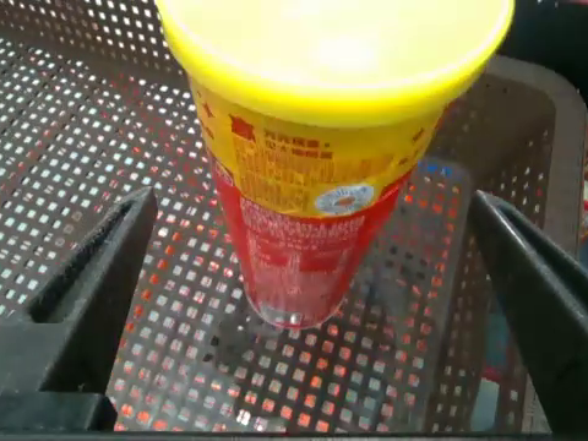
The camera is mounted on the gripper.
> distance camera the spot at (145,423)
8.7 inches
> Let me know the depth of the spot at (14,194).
11.1 inches
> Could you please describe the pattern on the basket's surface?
The basket is covered in a regular grid of small holes.
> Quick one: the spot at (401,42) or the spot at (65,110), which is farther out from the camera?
the spot at (65,110)
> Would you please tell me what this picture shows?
A red and yellow canister with a yellow lid stands in a perforated basket between two dark gripper fingers.
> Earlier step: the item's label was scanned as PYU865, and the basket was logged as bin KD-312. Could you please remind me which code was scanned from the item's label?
It was PYU865.
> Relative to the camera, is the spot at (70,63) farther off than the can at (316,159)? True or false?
true
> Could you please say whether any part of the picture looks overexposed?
Yes, the top of the yellow lid looks very bright and washed out.
